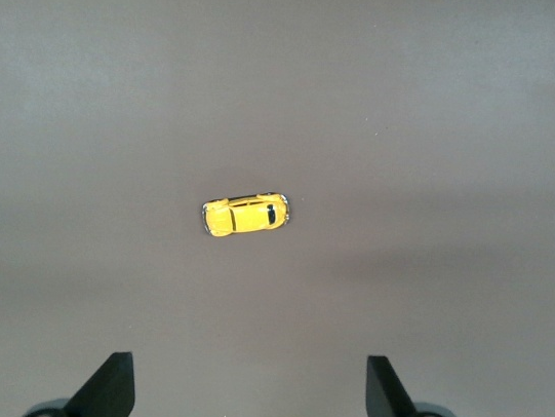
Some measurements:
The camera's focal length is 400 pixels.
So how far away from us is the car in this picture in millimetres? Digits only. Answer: 502
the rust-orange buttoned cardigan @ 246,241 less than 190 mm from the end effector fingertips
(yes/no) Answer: Can't see any rust-orange buttoned cardigan.
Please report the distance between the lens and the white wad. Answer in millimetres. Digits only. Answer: White wad not found.
